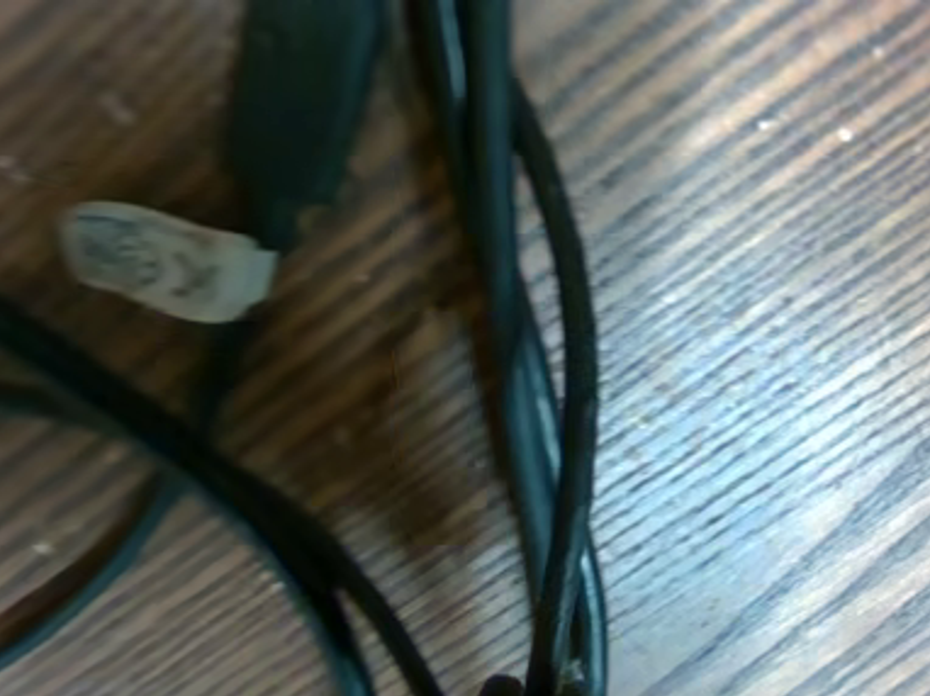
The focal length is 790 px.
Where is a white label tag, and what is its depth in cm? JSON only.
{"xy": [191, 268], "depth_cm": 8.7}
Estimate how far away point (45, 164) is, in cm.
8.1
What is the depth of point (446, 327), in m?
0.096
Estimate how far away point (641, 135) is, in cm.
8.9
